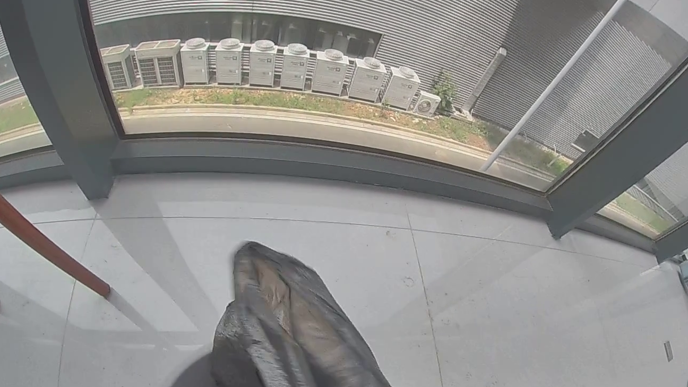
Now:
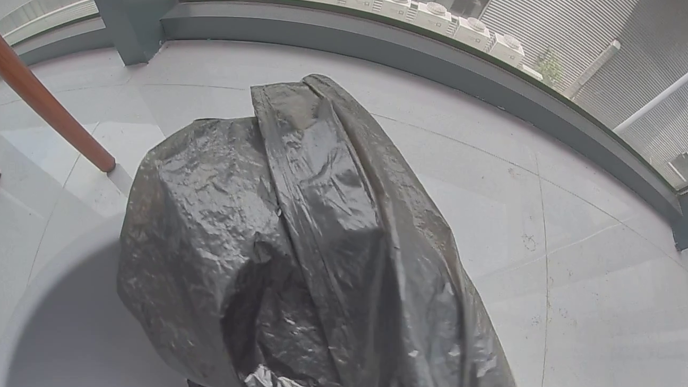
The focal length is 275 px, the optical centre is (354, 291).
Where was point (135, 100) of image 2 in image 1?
[108, 234]
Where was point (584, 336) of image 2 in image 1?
[468, 334]
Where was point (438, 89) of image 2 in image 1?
[327, 184]
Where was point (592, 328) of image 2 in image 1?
[474, 326]
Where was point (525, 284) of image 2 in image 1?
[411, 312]
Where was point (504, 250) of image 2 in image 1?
[390, 293]
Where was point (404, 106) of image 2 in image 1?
[304, 207]
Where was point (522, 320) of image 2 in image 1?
[413, 336]
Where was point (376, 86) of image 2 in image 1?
[282, 195]
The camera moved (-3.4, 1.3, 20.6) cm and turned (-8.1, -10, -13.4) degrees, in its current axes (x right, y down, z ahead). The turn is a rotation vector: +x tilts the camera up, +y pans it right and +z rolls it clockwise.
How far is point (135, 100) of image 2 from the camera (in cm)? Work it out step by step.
Same point in image 1: (108, 234)
Lens distortion: too large to triangulate
Depth by eye ≈ 33.2 cm
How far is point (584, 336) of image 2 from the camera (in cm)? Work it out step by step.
Same point in image 1: (468, 334)
Lens distortion: too large to triangulate
Depth by eye ≈ 38.9 cm
